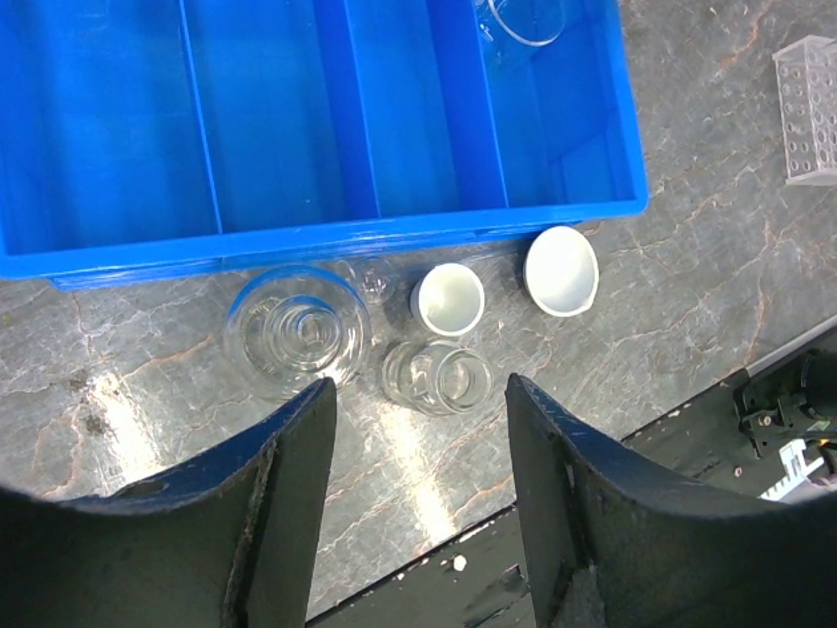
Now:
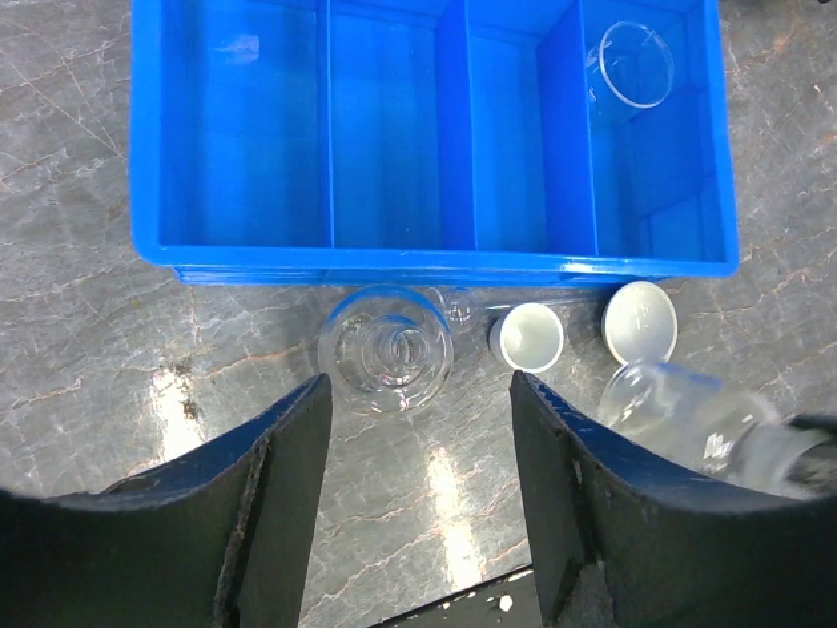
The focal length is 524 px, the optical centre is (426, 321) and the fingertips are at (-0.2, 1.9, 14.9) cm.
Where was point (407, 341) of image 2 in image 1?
[317, 322]
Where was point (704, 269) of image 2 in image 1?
[616, 208]
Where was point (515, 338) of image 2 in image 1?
[437, 301]
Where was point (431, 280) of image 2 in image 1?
[340, 252]
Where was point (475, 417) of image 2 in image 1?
[407, 386]
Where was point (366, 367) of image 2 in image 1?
[278, 355]
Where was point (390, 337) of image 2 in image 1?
[299, 320]
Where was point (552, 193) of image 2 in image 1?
[457, 145]
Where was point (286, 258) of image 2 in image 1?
[173, 251]
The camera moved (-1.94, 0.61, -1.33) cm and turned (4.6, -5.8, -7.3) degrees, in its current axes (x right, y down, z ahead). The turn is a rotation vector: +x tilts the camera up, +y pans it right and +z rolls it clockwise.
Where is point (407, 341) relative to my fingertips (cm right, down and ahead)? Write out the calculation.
In image 1: (317, 322)
Lens distortion: small
With the camera's turn undone = (317, 322) rotated by (-4.6, 5.8, 7.3) degrees = (369, 353)
Disparity in x = 369 − 407 = -38 px
Pixels from centre = 369 − 426 = -57 px
Depth = (focal length × move right − pixels from centre × move ahead) ÷ disparity = (524 × (-1.94) − (-57) × (-1.33)) ÷ (-38) = (-1016.56 − 75.81) ÷ (-38) = -1092.37 ÷ (-38) = 28.7 cm
Right of the camera = (x − centre x) × depth ÷ focal length = (407 − 426) × 28.7 ÷ 524 = -1.0 cm
Down from the camera = (y − centre y) × depth ÷ focal length = (341 − 321) × 28.7 ÷ 524 = 1.1 cm
From the fingertips = (right, down, depth) − fingertips = (-1.0, 1.1, 28.7) − (-0.2, 1.9, 14.9) = (-0.8, -0.8, 13.8) cm
Between the fingers? no
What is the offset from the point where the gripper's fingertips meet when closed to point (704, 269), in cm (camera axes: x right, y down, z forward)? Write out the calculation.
In image 1: (616, 208)
Lens distortion: small, but the parallax is too slight for a reliable depth
Depth ≈ 32.2 cm
Right of the camera ≈ 17.3 cm
Down from the camera ≈ -3.2 cm
From the fingertips = (right, down, depth) − fingertips = (17.3, -3.2, 32.2) − (-0.2, 1.9, 14.9) = (17.5, -5.1, 17.3) cm
Between the fingers? no
